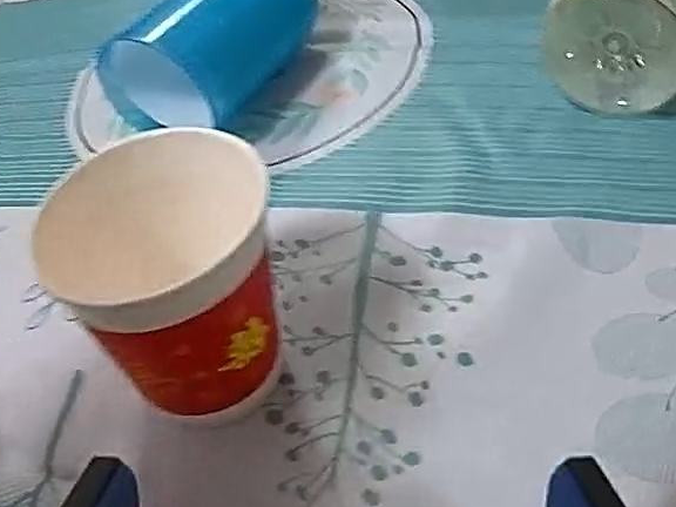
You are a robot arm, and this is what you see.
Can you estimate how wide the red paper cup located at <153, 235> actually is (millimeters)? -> I'd estimate 63mm.
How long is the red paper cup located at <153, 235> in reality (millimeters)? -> I'd guess 88mm.
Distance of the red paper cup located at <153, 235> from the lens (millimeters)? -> The red paper cup located at <153, 235> sits about 204mm away.
